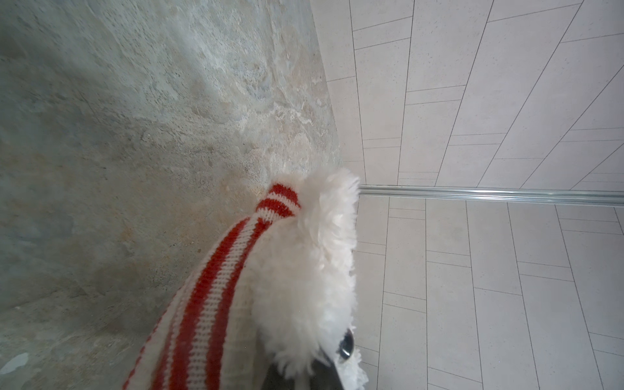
1. How far away does the spot at (92,375) sit from the point where this was shot (mm)? Reply in plain English.
The distance between the camera and the spot at (92,375) comes out to 139 millimeters.
2. Any idea how far the spot at (266,360) is from the spot at (279,119) (mm)? Reply in plain English.
The actual distance between the spot at (266,360) and the spot at (279,119) is close to 326 millimeters.
3. Estimate how far from the lens the spot at (54,25) is. Answer in mm. Reply in plain English.
By my estimate, the spot at (54,25) is 116 millimeters from the camera.
